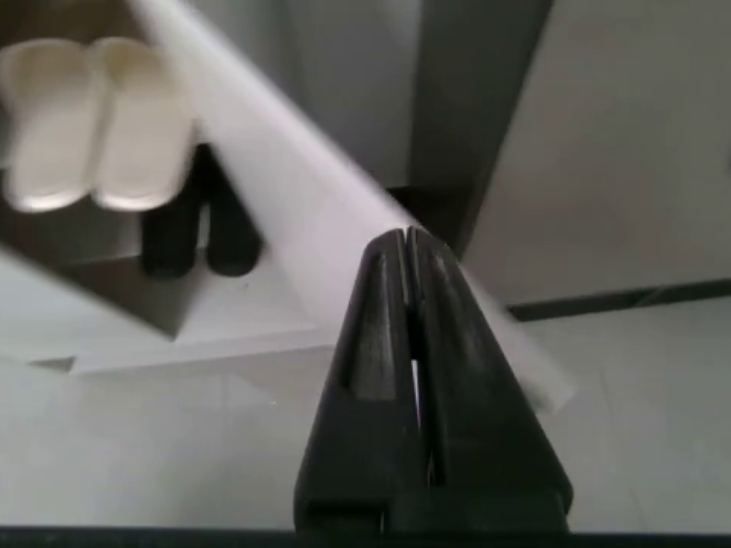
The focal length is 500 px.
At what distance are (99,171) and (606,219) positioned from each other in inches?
21.48

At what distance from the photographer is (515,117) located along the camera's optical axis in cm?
38.3

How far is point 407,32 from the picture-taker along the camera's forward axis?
689 millimetres

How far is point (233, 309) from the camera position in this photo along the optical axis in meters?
0.917

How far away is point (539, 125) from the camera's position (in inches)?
15.66

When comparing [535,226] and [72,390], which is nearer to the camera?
[535,226]

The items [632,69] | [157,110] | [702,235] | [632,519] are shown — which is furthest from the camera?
[632,519]

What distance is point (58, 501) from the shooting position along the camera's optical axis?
3.235 feet

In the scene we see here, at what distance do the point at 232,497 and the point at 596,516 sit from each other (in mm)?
690

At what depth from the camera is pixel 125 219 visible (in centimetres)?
71.4

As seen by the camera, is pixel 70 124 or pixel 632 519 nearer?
pixel 70 124

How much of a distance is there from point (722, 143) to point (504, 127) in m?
0.242

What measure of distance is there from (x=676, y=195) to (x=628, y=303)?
51.8 centimetres

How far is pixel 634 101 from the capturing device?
388mm

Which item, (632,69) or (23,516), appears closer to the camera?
(632,69)

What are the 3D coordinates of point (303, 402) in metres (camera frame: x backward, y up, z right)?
(-1.020, -0.260, -0.124)

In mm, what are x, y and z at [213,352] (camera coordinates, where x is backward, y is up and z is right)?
(-1035, -160, -309)

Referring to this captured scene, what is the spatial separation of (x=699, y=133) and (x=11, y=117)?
65.1 centimetres

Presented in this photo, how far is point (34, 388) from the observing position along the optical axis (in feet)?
3.439

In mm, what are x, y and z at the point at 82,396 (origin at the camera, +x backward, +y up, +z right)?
(-1039, -252, -579)

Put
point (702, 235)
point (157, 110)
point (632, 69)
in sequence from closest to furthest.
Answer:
1. point (632, 69)
2. point (157, 110)
3. point (702, 235)

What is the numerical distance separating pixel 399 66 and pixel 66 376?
2.968ft

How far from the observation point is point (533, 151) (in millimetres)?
432
